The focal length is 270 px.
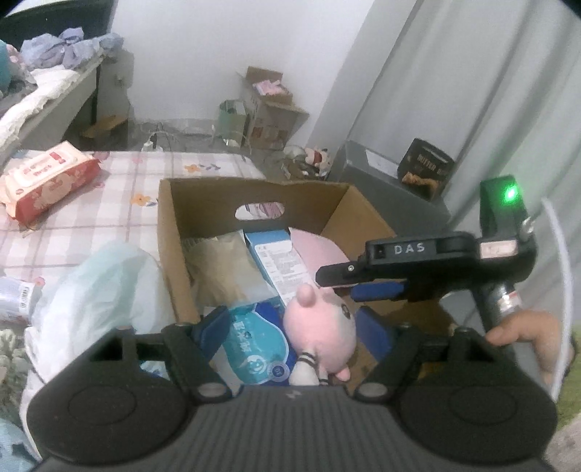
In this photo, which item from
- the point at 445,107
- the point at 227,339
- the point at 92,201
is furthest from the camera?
the point at 445,107

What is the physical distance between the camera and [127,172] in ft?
1.39

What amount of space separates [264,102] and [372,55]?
0.71 metres

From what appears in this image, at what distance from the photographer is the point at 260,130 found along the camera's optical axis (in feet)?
5.22

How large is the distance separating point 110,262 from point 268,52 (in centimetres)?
192.0

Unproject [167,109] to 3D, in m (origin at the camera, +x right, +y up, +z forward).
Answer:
(-0.882, 0.961, 1.551)

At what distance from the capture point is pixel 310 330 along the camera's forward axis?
0.827ft

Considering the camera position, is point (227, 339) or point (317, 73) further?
point (317, 73)

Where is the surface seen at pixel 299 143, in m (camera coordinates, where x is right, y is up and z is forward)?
(0.029, 0.670, 1.644)

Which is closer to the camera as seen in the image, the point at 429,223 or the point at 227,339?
the point at 227,339

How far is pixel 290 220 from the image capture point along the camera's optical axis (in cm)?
41.7

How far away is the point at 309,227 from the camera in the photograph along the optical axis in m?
0.45

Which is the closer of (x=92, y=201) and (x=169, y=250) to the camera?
(x=169, y=250)

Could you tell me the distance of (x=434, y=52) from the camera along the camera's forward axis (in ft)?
3.47

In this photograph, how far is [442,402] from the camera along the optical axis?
50mm

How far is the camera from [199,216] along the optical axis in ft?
1.07

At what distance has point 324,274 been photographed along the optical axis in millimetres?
226

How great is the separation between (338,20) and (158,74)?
3.867 ft

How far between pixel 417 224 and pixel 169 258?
1108 millimetres

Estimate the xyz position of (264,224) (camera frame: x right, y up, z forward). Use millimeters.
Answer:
(-44, 35, 399)

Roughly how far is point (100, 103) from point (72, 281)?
1.85 m

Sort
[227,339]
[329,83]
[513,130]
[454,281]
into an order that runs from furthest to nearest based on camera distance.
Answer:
[329,83] → [513,130] → [227,339] → [454,281]

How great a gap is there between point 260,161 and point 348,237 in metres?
1.30
